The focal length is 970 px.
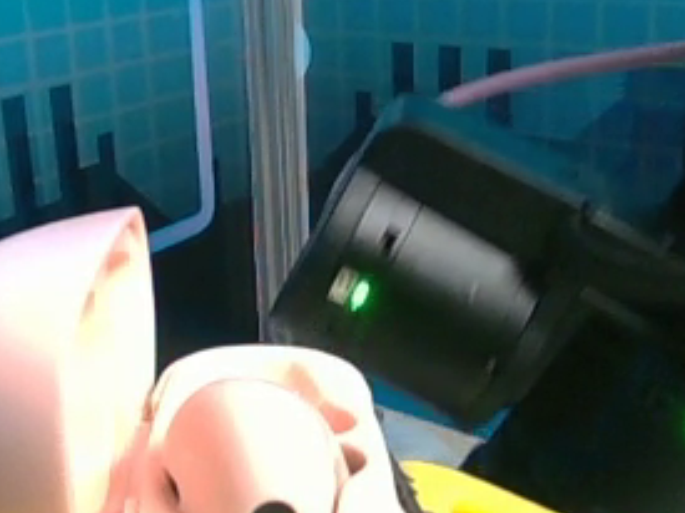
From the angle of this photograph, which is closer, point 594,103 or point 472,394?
point 472,394

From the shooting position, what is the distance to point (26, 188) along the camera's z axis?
0.683 metres

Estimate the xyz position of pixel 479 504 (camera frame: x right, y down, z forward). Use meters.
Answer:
(0.012, 0.021, 0.087)

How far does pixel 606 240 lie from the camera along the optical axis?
0.220 meters

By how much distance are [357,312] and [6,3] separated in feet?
1.666

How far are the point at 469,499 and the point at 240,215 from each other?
32.09 inches

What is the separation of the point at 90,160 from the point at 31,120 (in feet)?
0.218

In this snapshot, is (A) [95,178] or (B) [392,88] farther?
(B) [392,88]

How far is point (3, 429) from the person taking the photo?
0.068 meters

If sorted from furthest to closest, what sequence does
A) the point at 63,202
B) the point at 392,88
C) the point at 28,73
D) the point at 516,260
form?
the point at 392,88, the point at 63,202, the point at 28,73, the point at 516,260

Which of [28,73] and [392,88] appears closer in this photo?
[28,73]

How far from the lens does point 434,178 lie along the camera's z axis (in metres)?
0.223

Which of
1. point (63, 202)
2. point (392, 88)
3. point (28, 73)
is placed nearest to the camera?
point (28, 73)

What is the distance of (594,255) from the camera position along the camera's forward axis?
0.220 meters

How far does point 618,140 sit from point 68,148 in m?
0.408

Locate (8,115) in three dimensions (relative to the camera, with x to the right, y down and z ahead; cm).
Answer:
(-23.4, -9.8, 65.8)

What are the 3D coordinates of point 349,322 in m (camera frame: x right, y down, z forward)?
(0.001, 0.015, 0.229)

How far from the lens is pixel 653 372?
22.7 cm

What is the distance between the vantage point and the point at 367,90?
837 mm

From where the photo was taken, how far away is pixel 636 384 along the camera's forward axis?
22.9 centimetres

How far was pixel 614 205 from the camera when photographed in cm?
23.4

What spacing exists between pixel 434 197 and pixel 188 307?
2.147ft

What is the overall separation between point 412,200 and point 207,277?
0.663 m
